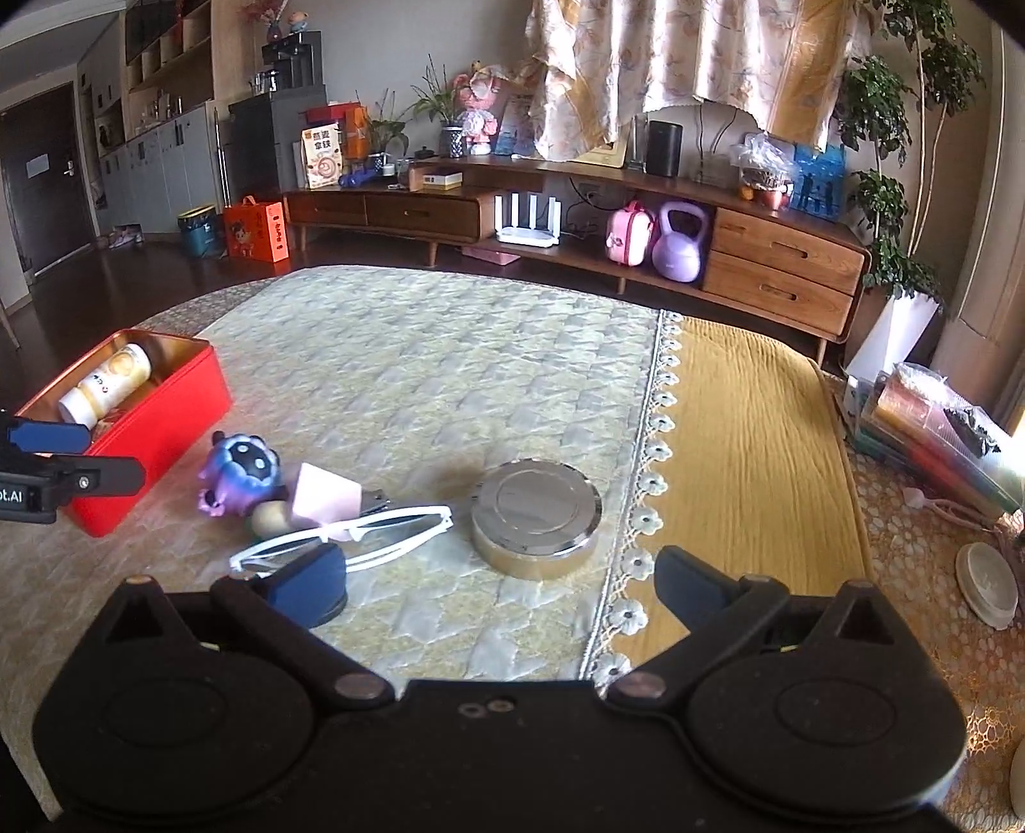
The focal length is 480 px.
To sit in the horizontal centre of the image, should the yellow cloth at pixel x=749, y=410 move right or left? Left.
the spot where the purple round toy at pixel x=239, y=471 is: what camera-relative move (left/right, up/down, forward/back) gets the yellow cloth at pixel x=749, y=410 there? I need it in centimetres. No need to be exact. 38 cm left, 4 cm down, 12 cm back.
To reach the yellow cloth at pixel x=749, y=410, which way would the red tin box at pixel x=172, y=410 need to slide across the image, right or left? Right.
Where is the round metal tin at pixel x=535, y=516 relative to the yellow cloth at pixel x=749, y=410 in the image, left or right? Left.
To place the pink block at pixel x=323, y=493 at the yellow cloth at pixel x=749, y=410, which direction across the image would it travel, left or right? Right.
Is a finger opening of 3.1 cm wide enough for the round metal tin at pixel x=535, y=516? No.
